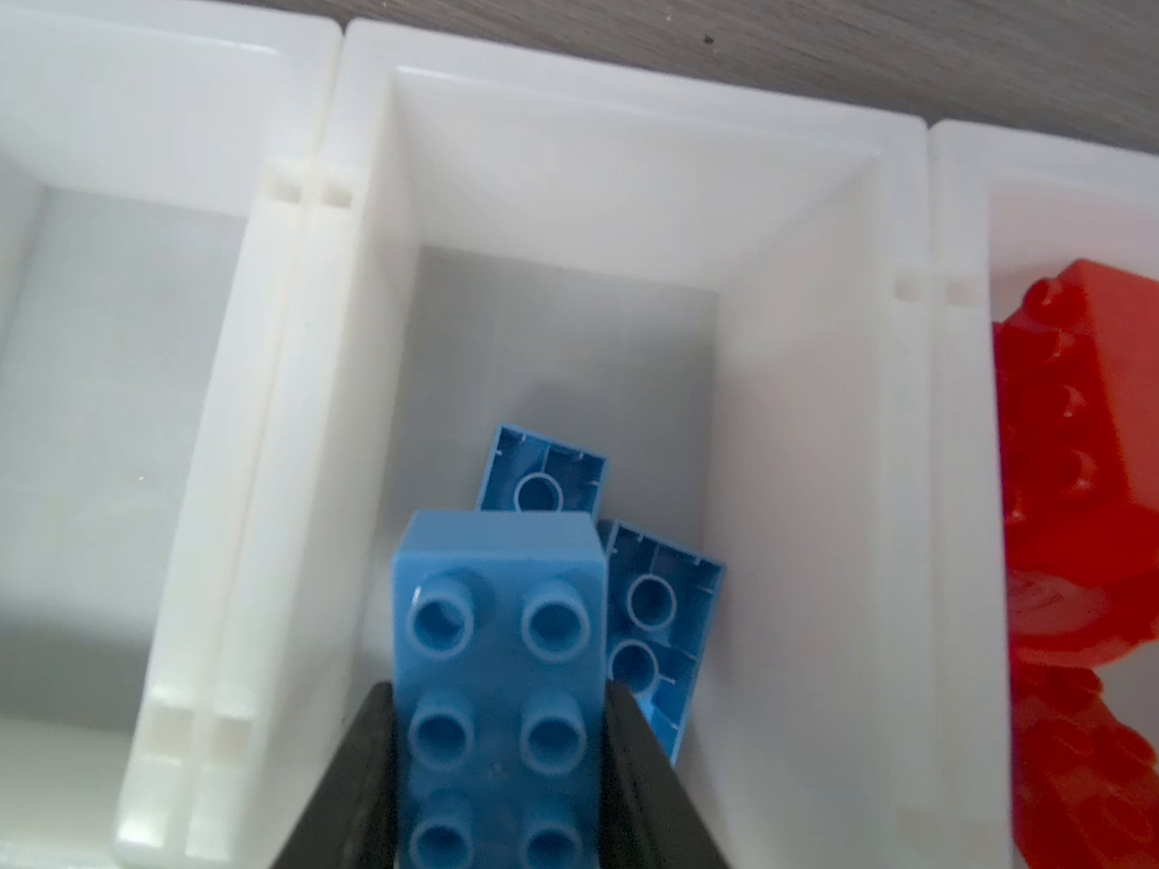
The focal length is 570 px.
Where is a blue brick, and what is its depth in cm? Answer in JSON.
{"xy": [498, 578], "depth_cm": 8.0}
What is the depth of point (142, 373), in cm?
17.6
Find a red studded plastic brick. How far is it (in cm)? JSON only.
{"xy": [1120, 503], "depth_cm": 11.1}
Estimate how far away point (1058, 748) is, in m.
0.138
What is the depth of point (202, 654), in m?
0.092
